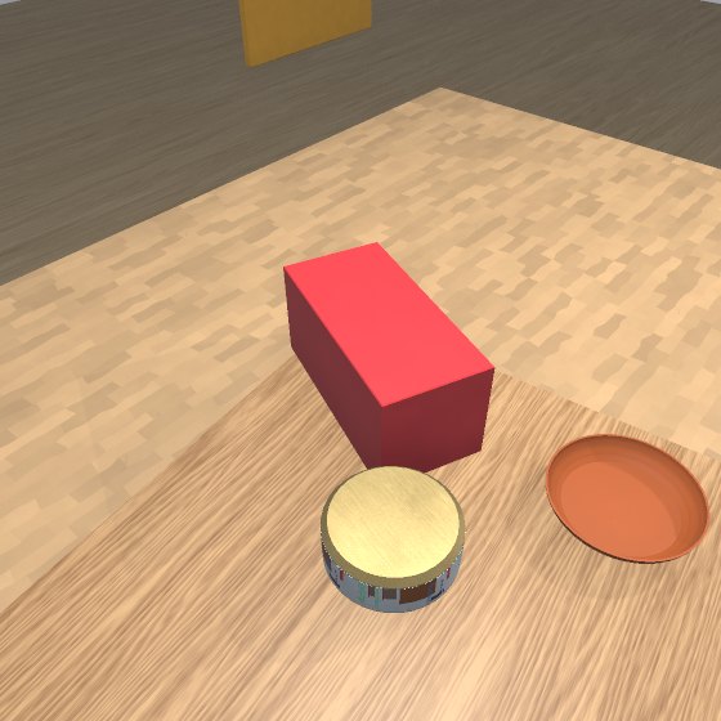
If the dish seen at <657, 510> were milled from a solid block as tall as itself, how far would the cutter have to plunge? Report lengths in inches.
about 0.6 in

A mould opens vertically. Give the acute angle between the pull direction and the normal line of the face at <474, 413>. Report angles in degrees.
about 90°

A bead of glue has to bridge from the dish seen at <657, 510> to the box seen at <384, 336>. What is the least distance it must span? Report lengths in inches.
about 1.8 in

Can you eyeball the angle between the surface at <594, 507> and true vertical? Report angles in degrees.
about 90°

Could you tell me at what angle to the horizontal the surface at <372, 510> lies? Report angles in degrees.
about 0°

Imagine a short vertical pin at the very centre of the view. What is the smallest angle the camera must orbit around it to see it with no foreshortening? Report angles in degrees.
about 42°

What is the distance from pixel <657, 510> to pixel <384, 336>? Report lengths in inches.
about 8.2 in

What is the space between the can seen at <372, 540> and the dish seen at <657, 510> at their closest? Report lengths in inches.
about 2.4 in

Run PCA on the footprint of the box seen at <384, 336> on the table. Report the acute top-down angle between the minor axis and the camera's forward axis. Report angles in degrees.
about 64°

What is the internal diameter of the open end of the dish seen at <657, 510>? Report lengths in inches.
about 3.8 in

